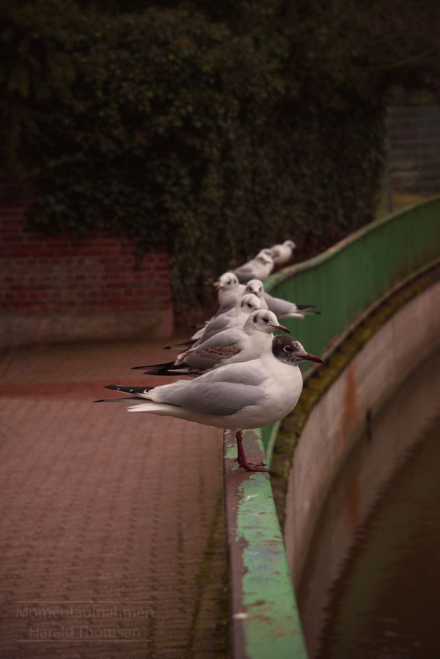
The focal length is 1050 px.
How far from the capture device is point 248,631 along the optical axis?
3.01 meters

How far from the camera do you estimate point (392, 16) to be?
19.3 metres

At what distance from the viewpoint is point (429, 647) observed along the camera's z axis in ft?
29.3

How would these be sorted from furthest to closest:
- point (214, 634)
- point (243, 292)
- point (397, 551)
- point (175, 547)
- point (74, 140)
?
point (74, 140), point (397, 551), point (243, 292), point (175, 547), point (214, 634)

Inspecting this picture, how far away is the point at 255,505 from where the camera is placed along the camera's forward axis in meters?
4.36

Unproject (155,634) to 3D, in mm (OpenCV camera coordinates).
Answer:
(-360, 1705, 5848)

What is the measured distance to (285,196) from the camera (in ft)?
62.6

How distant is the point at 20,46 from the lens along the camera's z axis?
543 inches

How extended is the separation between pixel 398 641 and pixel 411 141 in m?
21.9

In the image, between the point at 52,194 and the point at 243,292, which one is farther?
the point at 52,194

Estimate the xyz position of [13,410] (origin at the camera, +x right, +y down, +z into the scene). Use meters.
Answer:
(-2.25, 0.88, 11.41)

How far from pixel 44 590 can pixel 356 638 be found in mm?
3707

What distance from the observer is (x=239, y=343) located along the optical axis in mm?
6211

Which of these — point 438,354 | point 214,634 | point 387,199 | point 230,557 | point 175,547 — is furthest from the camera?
point 387,199

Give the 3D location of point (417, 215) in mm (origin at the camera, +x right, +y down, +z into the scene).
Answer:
(3791, -2180, 20094)

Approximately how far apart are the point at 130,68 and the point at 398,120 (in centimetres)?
1592

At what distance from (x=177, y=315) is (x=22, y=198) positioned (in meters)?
2.86

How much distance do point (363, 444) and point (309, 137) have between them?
6.96 meters

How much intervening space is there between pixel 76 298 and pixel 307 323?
5275mm

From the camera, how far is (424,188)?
2975 centimetres

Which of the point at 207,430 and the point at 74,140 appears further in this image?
the point at 74,140

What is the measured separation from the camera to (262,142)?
18391mm

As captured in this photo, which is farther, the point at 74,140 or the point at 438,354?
the point at 438,354
